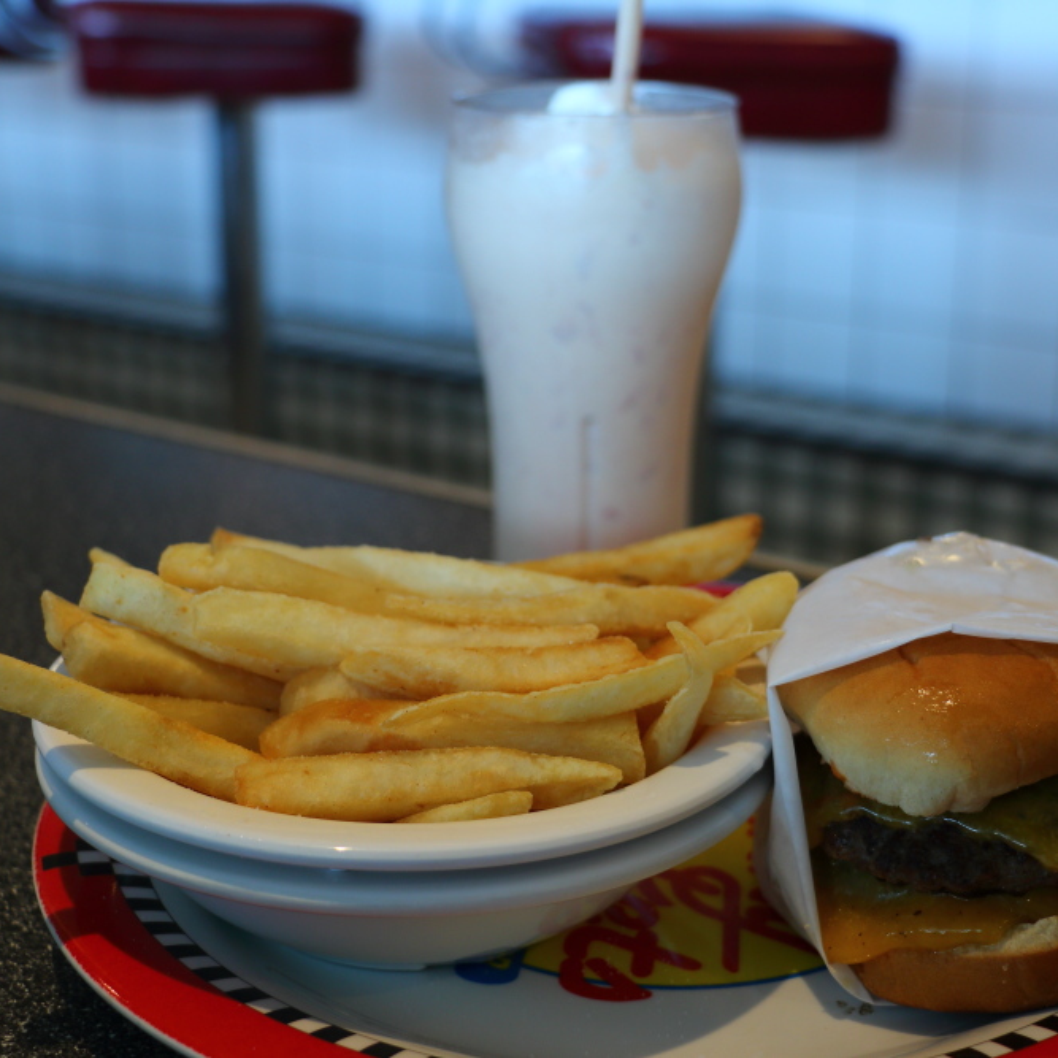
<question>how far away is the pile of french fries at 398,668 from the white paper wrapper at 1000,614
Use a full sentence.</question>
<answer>The pile of french fries at 398,668 lies at a distance from the white paper wrapper at 1000,614 of about 14.3 centimetres.</answer>
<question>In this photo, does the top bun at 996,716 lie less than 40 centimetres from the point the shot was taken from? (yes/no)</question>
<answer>no</answer>
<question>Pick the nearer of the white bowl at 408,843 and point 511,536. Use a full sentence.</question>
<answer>Of the white bowl at 408,843 and point 511,536, nearest the camera position is the white bowl at 408,843.</answer>
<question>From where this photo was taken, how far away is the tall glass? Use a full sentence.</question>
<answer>Seen from the camera, the tall glass lies at a depth of 74.7 centimetres.</answer>
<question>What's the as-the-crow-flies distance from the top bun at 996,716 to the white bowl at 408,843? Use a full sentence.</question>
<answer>The direct distance between the top bun at 996,716 and the white bowl at 408,843 works out to 13.9 centimetres.</answer>
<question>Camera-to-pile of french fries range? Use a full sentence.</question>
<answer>The range from the camera to the pile of french fries is 53.0 centimetres.</answer>
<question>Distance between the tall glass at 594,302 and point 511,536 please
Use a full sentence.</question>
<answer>The estimated distance from point 511,536 to the tall glass at 594,302 is 9.3 centimetres.</answer>
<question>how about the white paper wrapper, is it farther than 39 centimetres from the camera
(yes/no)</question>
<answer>yes</answer>
